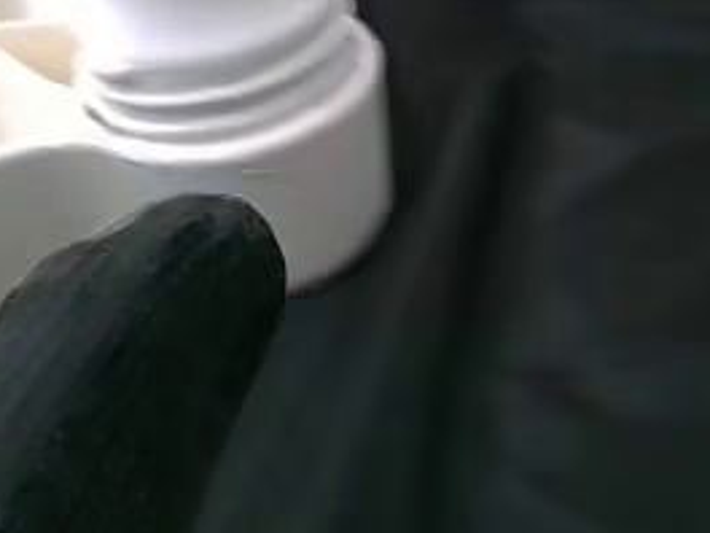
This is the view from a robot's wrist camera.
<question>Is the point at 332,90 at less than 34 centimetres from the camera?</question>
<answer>yes</answer>
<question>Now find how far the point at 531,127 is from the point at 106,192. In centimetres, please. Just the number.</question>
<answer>9.0</answer>
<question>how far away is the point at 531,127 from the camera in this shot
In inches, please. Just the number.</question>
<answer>9.2</answer>
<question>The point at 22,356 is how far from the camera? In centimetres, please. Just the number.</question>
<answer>7.3</answer>
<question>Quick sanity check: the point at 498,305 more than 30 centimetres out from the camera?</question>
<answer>no</answer>
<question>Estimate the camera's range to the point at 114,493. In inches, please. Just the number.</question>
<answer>2.9</answer>
